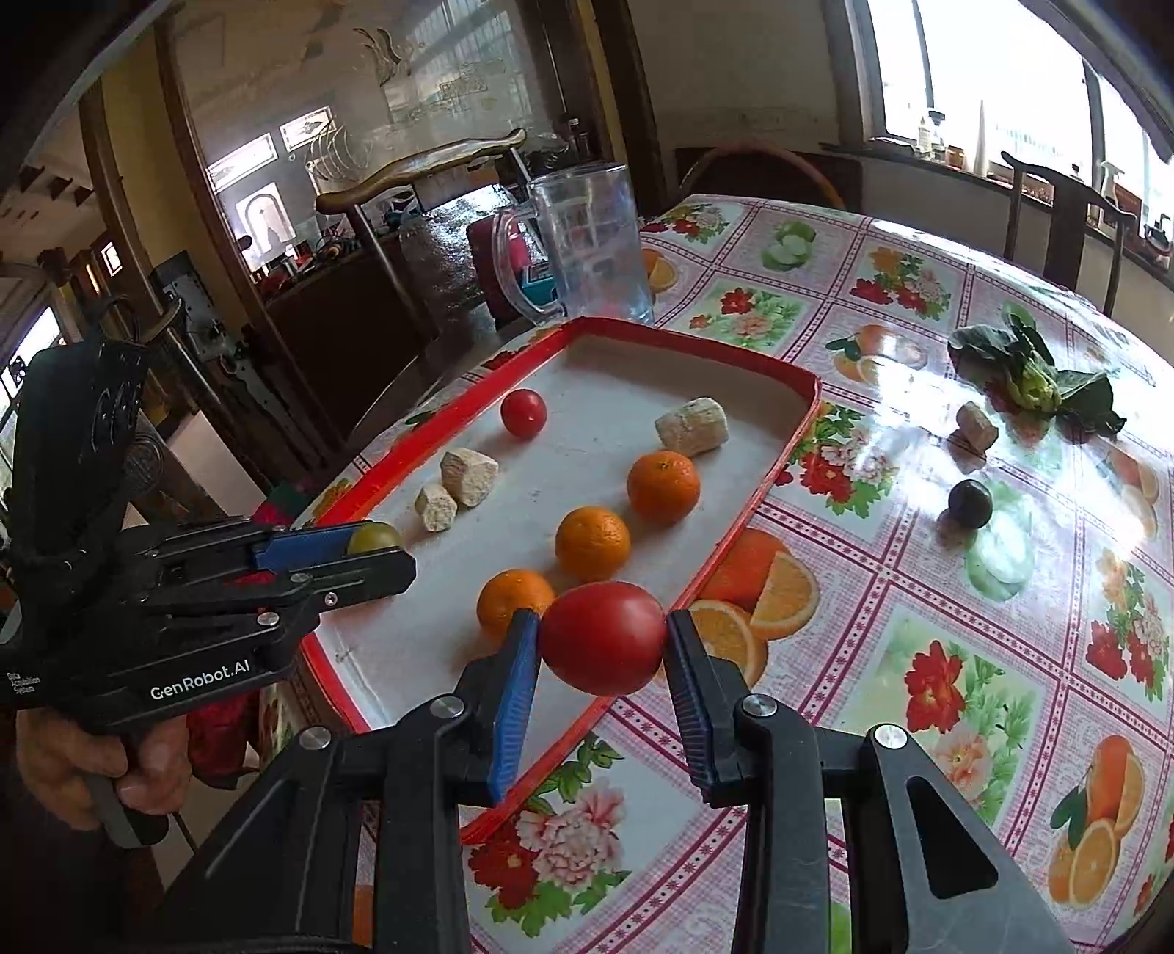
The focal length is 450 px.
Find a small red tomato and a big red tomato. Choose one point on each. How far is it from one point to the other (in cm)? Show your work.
Small red tomato: pixel (524, 413), depth ≈ 27.9 cm
Big red tomato: pixel (601, 637), depth ≈ 10.4 cm
Difference in the image plane ≈ 10.1 cm
Depth difference = 27.9 - 10.4 = 17.5 cm
Total distance = sqrt(difference in the image plane^2 + depth difference^2) = sqrt(10.1^2 + 17.5^2) = 20.2 cm
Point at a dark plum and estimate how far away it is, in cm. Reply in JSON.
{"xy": [970, 503], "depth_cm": 17.5}
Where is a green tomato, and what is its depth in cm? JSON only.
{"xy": [374, 536], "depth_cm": 16.4}
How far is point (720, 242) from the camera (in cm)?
40.3
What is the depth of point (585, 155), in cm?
121.9
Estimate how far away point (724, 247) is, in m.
0.40
